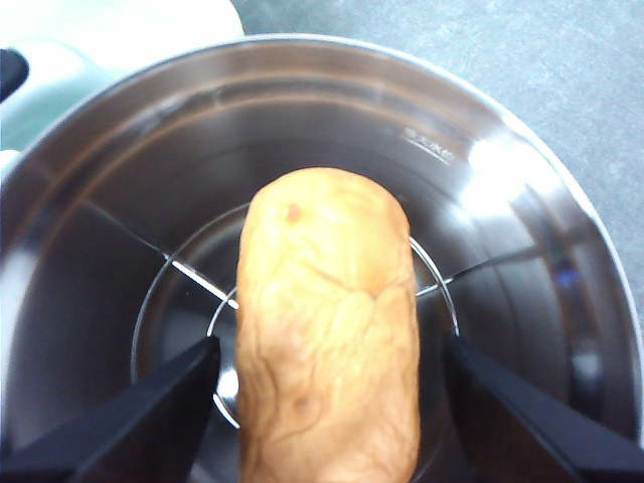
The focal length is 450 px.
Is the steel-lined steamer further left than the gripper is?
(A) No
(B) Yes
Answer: (A) No
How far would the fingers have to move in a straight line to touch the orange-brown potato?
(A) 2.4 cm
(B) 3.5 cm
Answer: (A) 2.4 cm
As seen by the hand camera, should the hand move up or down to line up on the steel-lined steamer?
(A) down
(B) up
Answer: (B) up
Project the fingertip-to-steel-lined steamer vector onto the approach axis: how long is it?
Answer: 0.9 cm
